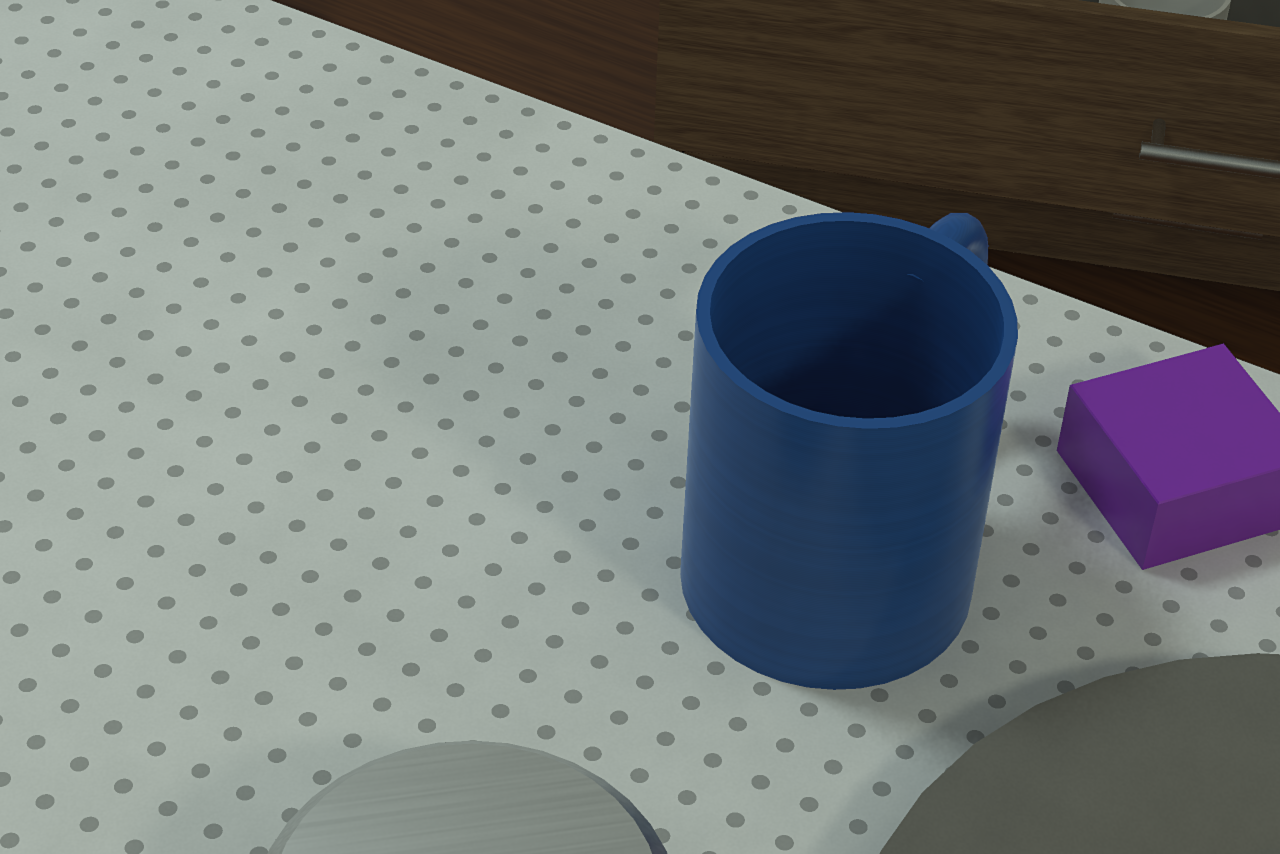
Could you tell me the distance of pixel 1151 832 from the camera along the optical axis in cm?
56.2

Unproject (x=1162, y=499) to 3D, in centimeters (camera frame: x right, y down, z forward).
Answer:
(12.3, 1.7, 61.2)

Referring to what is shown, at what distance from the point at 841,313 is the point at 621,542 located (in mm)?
78

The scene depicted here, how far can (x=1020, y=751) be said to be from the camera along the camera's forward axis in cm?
56.8

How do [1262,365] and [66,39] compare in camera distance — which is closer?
[66,39]

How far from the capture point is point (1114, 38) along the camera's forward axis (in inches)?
62.77

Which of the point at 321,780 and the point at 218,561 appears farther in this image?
the point at 218,561

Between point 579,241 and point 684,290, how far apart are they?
0.034m

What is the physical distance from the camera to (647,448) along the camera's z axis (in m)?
0.652

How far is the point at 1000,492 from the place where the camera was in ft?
2.116

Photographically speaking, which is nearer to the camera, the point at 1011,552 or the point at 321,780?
the point at 321,780

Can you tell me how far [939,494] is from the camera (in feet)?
1.838

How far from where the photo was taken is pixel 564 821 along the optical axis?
52.6 cm

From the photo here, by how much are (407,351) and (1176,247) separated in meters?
1.284

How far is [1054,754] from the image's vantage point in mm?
569

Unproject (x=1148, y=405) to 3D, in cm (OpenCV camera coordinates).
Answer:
(12.4, -0.5, 63.4)

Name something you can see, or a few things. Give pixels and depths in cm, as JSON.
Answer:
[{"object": "block", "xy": [1176, 454], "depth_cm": 62.3}]

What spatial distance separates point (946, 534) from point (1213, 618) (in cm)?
8.5
